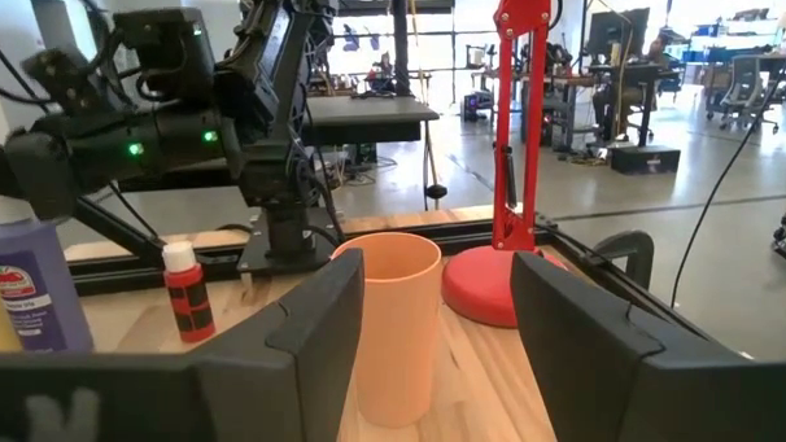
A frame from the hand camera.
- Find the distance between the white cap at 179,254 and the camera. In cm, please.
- 39.3 cm
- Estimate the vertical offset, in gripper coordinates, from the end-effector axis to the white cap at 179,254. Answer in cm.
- down by 12.1 cm
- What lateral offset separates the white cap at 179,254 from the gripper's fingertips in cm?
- left by 22.4 cm
